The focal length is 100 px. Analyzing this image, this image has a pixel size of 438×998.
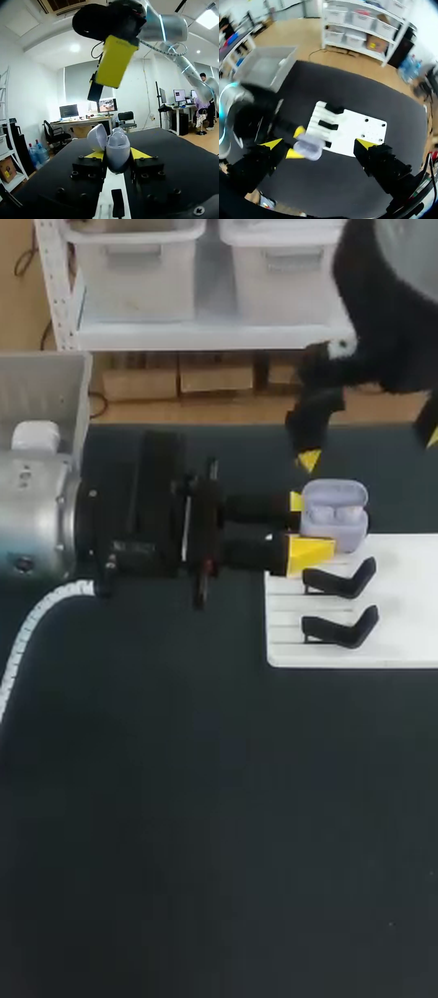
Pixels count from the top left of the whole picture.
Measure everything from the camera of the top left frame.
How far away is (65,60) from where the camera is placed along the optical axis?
99.13 inches

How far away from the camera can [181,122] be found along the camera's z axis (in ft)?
6.395

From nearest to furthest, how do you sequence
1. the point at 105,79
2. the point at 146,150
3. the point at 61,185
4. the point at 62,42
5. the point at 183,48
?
the point at 105,79, the point at 61,185, the point at 146,150, the point at 62,42, the point at 183,48

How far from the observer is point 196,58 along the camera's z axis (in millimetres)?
2350

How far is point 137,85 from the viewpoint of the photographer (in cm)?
277.1

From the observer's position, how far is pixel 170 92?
2628 millimetres

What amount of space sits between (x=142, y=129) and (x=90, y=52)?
8.694 ft

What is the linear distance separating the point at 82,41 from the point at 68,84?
1.478 metres

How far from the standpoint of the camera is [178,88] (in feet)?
8.547

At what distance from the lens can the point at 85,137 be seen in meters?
1.591

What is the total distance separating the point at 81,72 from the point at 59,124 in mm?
1685

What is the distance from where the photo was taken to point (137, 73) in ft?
9.093

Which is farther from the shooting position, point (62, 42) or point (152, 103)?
point (152, 103)

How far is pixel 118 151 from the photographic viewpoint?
0.266ft

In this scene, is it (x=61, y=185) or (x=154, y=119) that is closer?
(x=61, y=185)

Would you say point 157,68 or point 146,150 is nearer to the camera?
point 146,150

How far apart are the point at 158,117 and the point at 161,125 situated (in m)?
0.325

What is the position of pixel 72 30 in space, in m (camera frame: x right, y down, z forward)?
(-0.776, -1.537, 1.408)

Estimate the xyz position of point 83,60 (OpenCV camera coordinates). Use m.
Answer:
(-0.830, -1.518, 2.758)

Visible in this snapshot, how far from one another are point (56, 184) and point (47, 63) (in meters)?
3.163

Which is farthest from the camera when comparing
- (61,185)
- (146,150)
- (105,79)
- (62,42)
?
(62,42)

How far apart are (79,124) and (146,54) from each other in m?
2.811

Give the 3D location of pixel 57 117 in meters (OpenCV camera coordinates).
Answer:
(-1.626, 0.243, 2.803)
